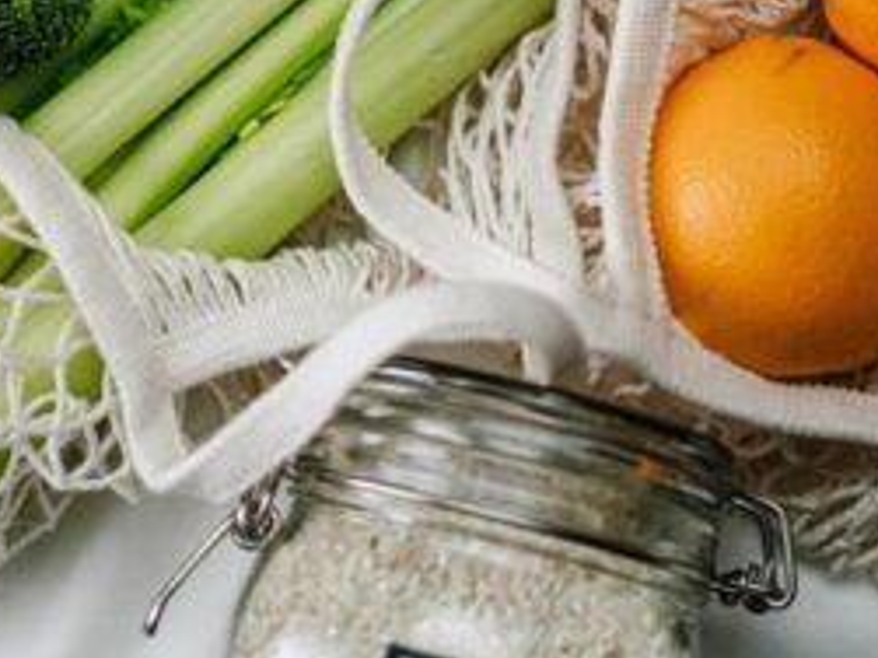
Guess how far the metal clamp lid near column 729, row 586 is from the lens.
About 0.756 m from the camera.
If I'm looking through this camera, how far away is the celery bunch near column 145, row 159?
I'd estimate 0.790 m.
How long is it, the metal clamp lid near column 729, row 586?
I make the metal clamp lid near column 729, row 586 about 0.134 m.
